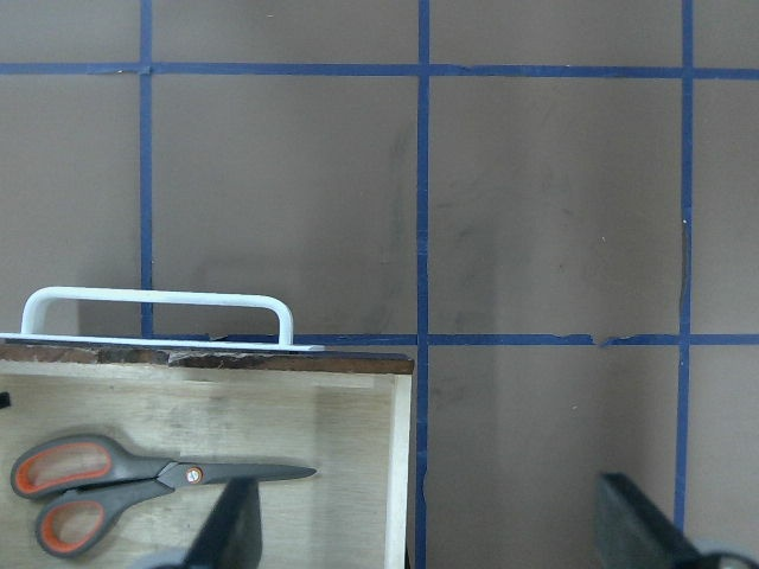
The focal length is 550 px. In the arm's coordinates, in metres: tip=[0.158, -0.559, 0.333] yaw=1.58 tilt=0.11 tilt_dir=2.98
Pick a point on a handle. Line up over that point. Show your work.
Handle: at (59, 465)
Where the gripper would land: (398, 388)
Offset right in the image: about -0.226 m
Offset up in the image: about -0.054 m
Image right, in the arm's axes = (cos(yaw), sin(yaw)) = (cos(1.58), sin(1.58)) = (-0.009, 1.000)
Image up, in the arm's axes = (-sin(yaw), cos(yaw)) = (-1.000, -0.009)
Move = offset right * image right + offset up * image up = -0.226 * (-0.009, 1.000) + (-0.054) * (-1.000, -0.009) = (0.056, -0.226) m
Goal = tip + move = (0.158, -0.559) + (0.056, -0.226) = (0.214, -0.785) m
Distance to move = sqrt(0.056^2 + (-0.226)^2) = 0.233 m
Lined up already (within 0.02 m)? 0.233 >= 0.02, so no
